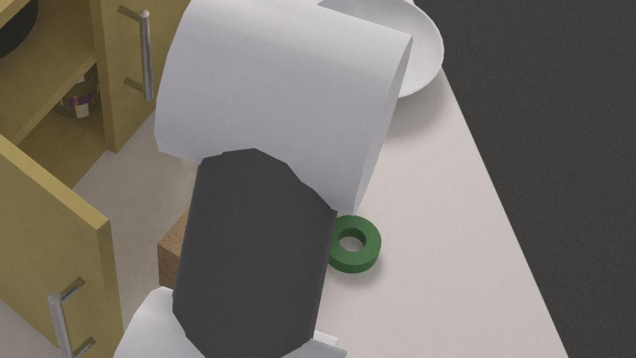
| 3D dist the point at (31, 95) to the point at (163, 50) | 0.208 meters |
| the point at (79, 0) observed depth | 1.105 meters |
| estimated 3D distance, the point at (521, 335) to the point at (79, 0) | 0.611 meters |
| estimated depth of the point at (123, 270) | 1.114 meters |
